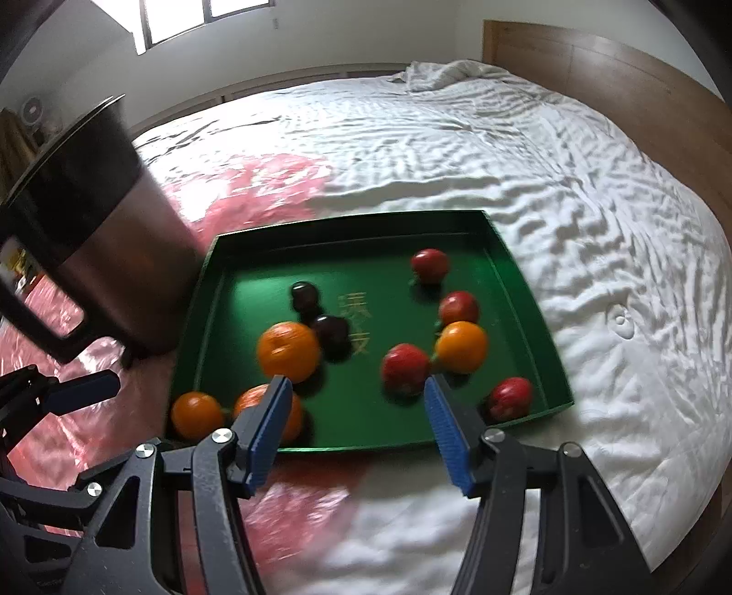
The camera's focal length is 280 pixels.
Range to the spot at x=424, y=73? Roughly is fine.
about 84 cm
Distance between the spot at x=424, y=73 and the spot at x=507, y=202 please
Roughly is fine.
about 97 cm
Is the spot at x=185, y=181 further away from the camera than the spot at x=469, y=303?
yes
Please tell me the depth of the spot at x=575, y=294 as seen from the camera. Roughly is fine.
about 23 cm
What's the straight distance from the spot at x=469, y=303 over to the spot at x=185, y=181? Roughly is fine.
about 51 cm
Tell me which of the spot at x=416, y=399 and the spot at x=507, y=202 sits nearer to the lens.
the spot at x=416, y=399
